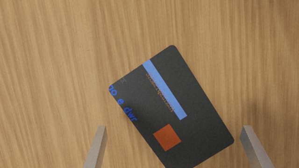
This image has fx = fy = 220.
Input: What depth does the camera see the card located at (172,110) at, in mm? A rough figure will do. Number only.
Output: 155
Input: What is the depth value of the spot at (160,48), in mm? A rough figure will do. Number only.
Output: 146
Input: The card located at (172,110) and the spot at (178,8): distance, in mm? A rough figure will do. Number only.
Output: 69
